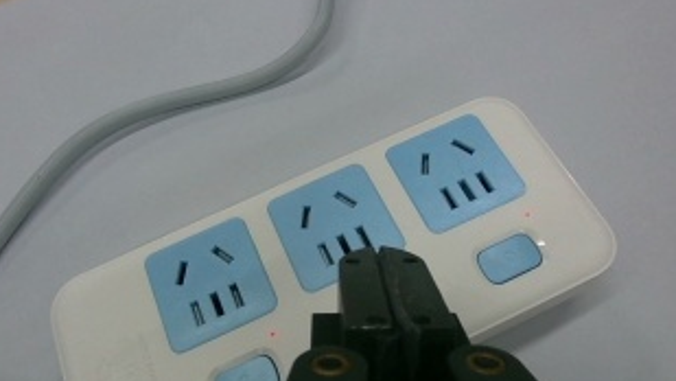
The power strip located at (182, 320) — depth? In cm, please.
14.2 centimeters or so.
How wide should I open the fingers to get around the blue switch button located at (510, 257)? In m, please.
It's about 0.011 meters across.
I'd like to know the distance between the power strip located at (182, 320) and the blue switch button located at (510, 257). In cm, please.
It comes to 10.0 centimeters.
